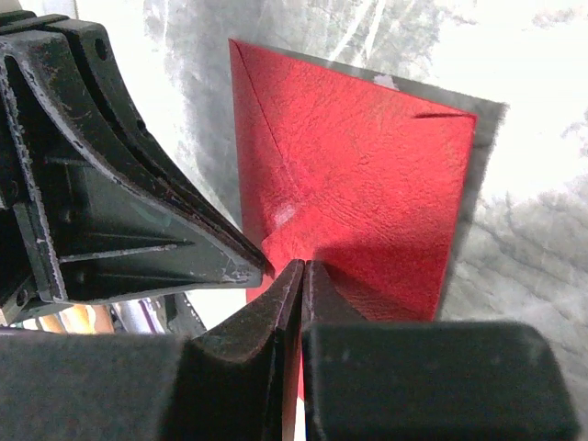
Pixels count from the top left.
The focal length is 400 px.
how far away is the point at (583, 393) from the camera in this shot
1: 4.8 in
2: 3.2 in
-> 2: 3.2 in
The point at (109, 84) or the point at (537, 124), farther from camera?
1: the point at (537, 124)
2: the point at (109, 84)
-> 2: the point at (109, 84)
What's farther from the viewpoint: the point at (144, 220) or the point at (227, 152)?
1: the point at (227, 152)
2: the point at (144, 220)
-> 1: the point at (227, 152)
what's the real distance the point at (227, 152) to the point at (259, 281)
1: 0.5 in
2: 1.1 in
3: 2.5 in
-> 3: 2.5 in
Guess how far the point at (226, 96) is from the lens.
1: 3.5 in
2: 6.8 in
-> 2: 6.8 in
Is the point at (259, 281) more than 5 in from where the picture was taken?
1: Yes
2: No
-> 1: Yes
